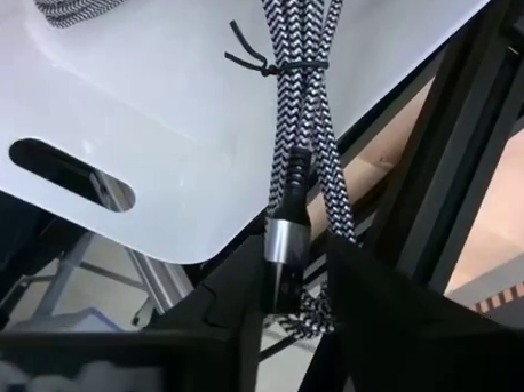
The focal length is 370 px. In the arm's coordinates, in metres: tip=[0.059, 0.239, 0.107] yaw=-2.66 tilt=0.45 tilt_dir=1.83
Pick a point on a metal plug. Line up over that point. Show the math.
Metal plug: pixel (282, 236)
Spot straight below the gripper: (304, 254)
Offset right in the picture: about -0.006 m
Offset up in the picture: about 0.014 m
Picture right, in the arm's axes = (cos(yaw), sin(yaw)) = (cos(-2.66), sin(-2.66)) = (-0.886, -0.463)
Picture up, in the arm's axes = (-sin(yaw), cos(yaw)) = (0.463, -0.886)
Move = offset right * picture right + offset up * picture up = -0.006 * (-0.886, -0.463) + 0.014 * (0.463, -0.886) = (0.012, -0.010) m
Goal = tip + move = (0.059, 0.239) + (0.012, -0.010) = (0.071, 0.229) m
Distance to move = sqrt(0.012^2 + (-0.010)^2) = 0.016 m
Lined up to begin with (within 0.02 m)? 0.016 < 0.02, so yes
